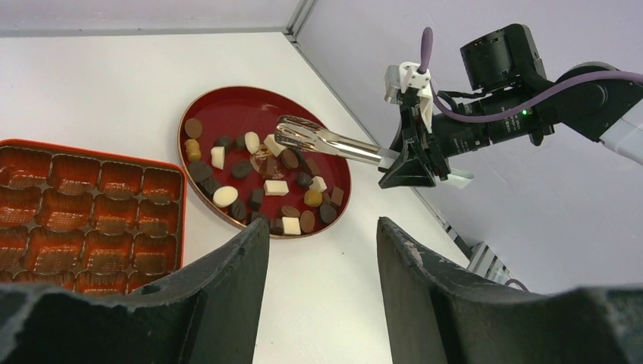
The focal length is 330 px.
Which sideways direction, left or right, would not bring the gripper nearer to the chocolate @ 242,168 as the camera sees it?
Right

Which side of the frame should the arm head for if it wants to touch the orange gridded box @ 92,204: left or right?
Left

